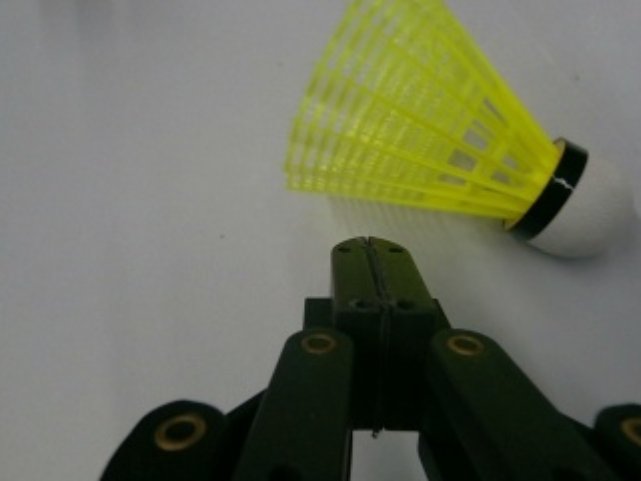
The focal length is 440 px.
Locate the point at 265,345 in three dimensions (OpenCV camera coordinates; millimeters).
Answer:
(-16, 31, 130)

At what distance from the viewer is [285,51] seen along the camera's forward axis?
0.171m

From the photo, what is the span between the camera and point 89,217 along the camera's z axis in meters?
0.165

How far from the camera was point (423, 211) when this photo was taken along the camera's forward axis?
0.132 metres

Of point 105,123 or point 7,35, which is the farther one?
point 7,35

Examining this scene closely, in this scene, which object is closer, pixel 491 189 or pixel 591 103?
pixel 491 189

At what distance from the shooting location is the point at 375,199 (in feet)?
0.447

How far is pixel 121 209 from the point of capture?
0.533ft

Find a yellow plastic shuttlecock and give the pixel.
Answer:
(429,129)

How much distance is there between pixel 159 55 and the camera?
188 millimetres

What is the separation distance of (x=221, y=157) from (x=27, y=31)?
148 millimetres

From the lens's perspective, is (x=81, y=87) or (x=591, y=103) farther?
(x=81, y=87)

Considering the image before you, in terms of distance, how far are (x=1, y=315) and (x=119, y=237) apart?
0.053 meters

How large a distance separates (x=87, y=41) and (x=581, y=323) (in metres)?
0.231

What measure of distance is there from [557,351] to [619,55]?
0.317 ft

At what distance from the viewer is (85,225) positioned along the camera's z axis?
0.164 m

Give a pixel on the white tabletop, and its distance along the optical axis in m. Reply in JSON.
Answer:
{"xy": [99, 201], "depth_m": 0.167}

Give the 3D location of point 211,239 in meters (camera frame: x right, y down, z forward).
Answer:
(-0.037, 0.000, 0.148)

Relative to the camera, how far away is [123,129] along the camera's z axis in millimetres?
177
